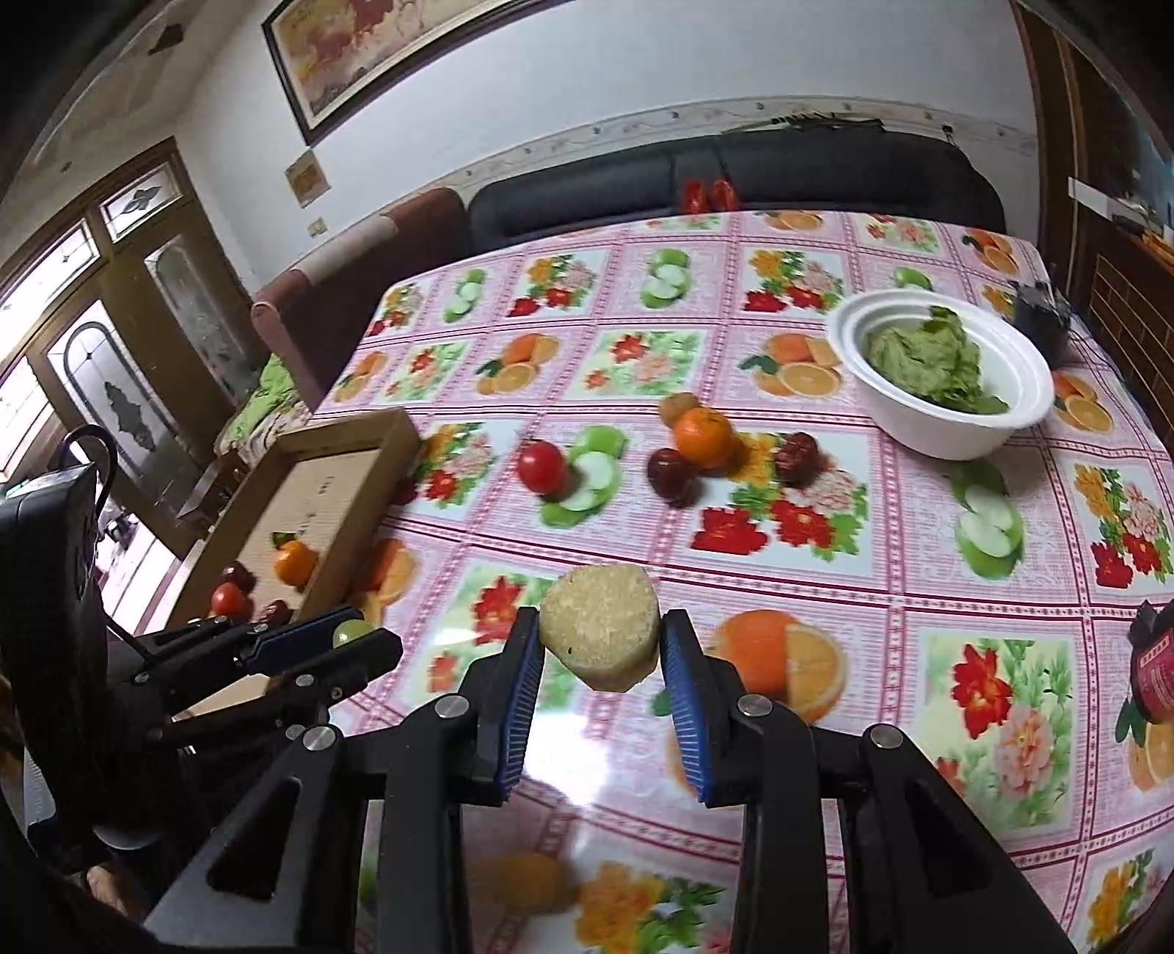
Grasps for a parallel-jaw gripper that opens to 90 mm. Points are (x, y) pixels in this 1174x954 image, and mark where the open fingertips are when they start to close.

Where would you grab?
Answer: [[508, 498], [583, 459]]

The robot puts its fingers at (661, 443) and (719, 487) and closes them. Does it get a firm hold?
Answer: Yes

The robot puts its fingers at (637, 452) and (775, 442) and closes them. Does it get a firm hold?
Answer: Yes

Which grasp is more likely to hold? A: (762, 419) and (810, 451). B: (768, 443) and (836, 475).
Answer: B

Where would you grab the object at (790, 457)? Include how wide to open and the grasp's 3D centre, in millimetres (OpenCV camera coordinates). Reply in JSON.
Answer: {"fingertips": [[768, 448], [823, 482]], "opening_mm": 40, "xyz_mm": [110, -23, 238]}

